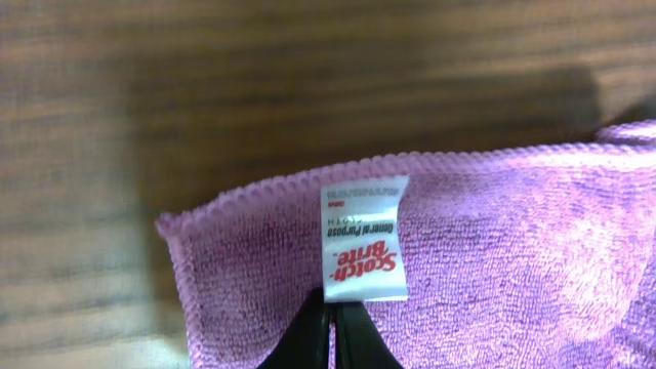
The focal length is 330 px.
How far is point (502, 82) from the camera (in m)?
0.093
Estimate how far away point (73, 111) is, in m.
0.075
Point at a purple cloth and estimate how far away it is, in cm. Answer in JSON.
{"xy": [527, 220], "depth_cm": 10.1}
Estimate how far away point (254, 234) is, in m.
0.086
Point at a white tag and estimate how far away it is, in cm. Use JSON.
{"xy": [363, 262], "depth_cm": 8.4}
